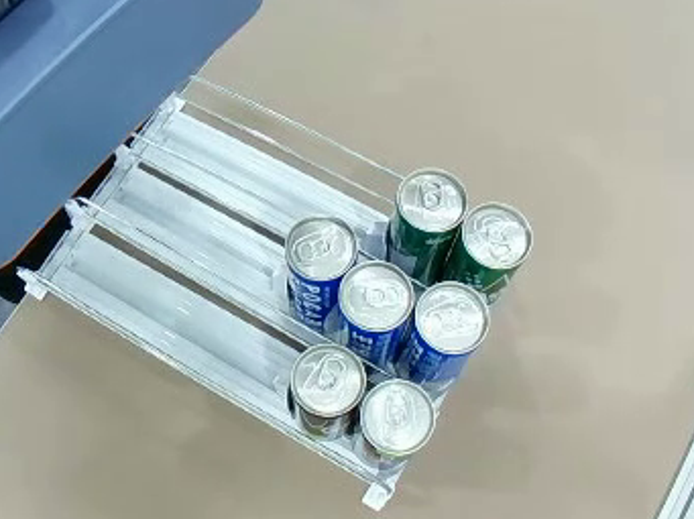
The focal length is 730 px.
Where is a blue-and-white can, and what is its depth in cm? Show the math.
Position in the image: (450, 320)
Edges: (414, 319), (471, 351)
Span in pixels = sqrt((471 - 414)**2 + (351 - 319)**2) = 65 px
True span ~ 4.5 cm
Depth = focal length * true span / span in pixels = 730 * 4.5 / 65 = 50.5 cm
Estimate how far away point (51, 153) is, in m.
0.381
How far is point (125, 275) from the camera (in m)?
0.665
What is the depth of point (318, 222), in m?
0.514
